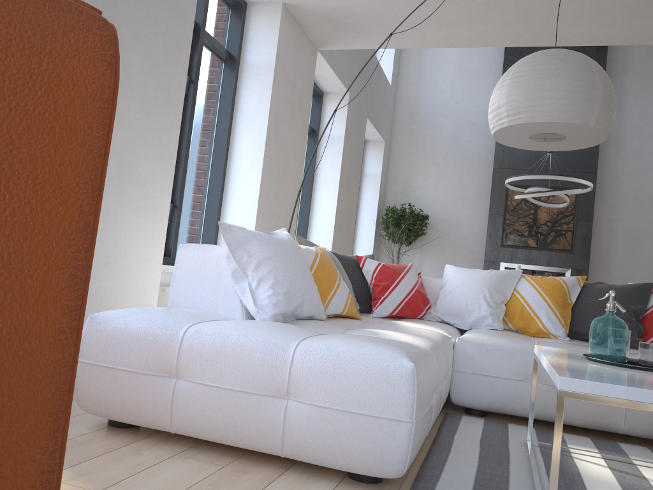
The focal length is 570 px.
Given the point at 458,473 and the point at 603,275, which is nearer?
the point at 458,473

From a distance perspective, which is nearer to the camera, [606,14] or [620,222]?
[606,14]

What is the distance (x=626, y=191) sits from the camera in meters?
8.61

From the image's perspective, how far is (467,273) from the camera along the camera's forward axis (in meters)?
3.74

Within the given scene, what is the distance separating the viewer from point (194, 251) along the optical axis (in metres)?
2.55

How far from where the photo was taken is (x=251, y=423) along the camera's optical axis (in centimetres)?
184

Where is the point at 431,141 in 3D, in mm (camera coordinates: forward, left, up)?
(9563, -1774, 1752)

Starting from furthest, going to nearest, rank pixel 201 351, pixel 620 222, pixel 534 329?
pixel 620 222
pixel 534 329
pixel 201 351

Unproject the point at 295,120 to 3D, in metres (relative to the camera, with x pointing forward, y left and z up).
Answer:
(5.50, 0.30, 1.21)

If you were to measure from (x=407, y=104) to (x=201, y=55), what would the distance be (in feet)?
19.4

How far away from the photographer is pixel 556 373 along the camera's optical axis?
1.55 m

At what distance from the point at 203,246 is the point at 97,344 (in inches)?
26.5

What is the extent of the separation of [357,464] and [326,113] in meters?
5.96

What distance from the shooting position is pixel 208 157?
490 cm

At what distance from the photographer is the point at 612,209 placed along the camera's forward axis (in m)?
8.65

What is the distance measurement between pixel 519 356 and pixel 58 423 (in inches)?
111

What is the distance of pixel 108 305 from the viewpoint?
10.2ft

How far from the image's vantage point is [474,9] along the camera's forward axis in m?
4.72

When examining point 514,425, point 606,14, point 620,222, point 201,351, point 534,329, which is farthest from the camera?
point 620,222

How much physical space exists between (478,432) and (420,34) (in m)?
3.91

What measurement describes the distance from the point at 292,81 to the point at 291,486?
4.29 meters

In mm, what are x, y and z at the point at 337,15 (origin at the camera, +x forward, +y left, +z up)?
(5096, -95, 2066)

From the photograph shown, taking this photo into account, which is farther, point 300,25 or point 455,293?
point 300,25
